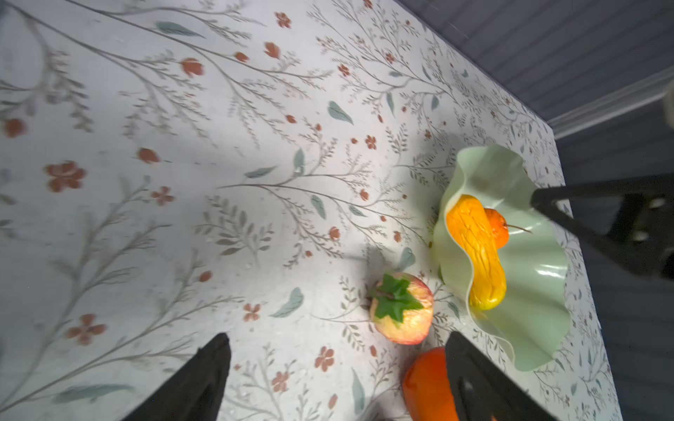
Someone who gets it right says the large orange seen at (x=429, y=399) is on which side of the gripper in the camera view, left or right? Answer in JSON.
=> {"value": "right"}
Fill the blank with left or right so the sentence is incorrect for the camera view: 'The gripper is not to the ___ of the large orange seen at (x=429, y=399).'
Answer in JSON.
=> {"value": "left"}
